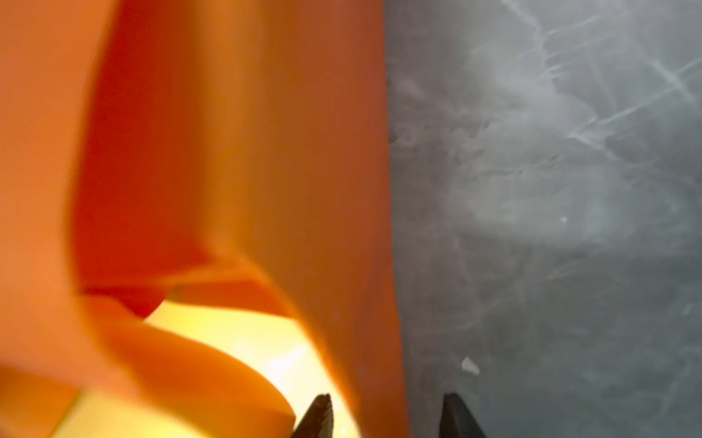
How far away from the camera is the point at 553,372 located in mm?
87

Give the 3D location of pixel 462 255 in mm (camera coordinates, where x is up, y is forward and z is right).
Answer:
(-11, 100, 38)

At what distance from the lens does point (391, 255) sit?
0.11 m

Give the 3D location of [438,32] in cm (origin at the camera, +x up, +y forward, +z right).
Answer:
(6.1, 10.9, 3.1)

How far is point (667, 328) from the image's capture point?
7.8 cm

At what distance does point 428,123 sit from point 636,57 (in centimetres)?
6.4

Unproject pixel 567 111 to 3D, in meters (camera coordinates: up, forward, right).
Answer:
(0.032, 0.092, 0.068)

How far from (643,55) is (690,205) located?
0.04 m

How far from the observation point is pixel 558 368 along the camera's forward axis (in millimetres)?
87

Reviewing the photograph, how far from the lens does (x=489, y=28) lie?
102 mm

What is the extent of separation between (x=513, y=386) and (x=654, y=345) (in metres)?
0.04

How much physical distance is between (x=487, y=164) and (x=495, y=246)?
25mm

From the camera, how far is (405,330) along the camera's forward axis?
105 mm

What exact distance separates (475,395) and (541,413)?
2.0cm

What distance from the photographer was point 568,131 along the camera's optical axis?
0.09m

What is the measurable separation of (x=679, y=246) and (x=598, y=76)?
0.05m

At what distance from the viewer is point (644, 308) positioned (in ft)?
0.26

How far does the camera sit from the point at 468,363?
0.10 meters

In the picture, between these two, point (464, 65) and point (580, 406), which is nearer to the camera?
point (580, 406)
